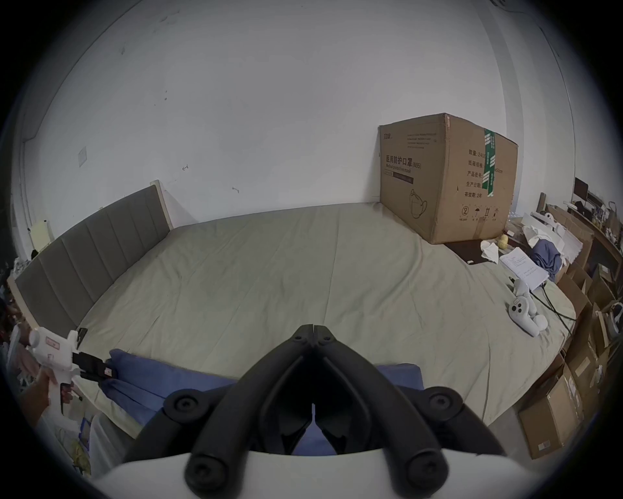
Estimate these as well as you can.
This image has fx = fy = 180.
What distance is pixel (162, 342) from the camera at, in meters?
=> 0.320
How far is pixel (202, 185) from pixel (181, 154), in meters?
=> 0.267
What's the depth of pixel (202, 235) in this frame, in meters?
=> 0.888
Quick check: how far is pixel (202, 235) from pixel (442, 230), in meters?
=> 1.133
